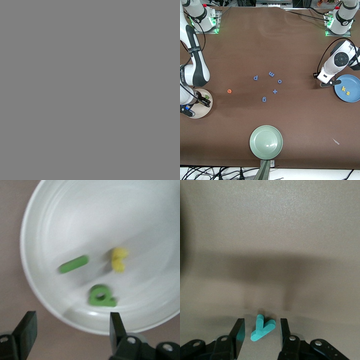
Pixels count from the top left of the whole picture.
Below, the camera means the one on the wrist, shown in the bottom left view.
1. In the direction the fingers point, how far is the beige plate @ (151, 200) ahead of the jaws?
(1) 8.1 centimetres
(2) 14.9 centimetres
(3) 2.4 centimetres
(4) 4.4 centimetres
(4) 4.4 centimetres
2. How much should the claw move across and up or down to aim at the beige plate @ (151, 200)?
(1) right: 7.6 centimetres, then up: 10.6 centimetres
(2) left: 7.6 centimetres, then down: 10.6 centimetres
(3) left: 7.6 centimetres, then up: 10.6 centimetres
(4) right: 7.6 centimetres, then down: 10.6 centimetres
(1) right: 7.6 centimetres, then up: 10.6 centimetres
